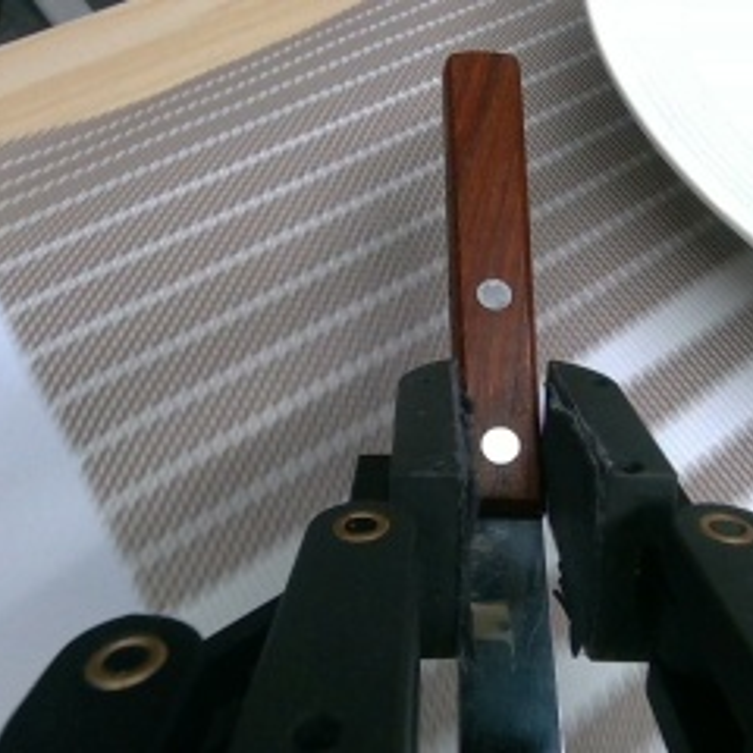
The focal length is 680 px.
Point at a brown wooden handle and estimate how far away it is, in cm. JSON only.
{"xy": [481, 76], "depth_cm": 12.1}
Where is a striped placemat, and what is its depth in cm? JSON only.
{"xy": [208, 227], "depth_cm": 16.2}
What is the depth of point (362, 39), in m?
0.20
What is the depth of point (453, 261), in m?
0.10
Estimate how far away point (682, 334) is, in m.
0.16
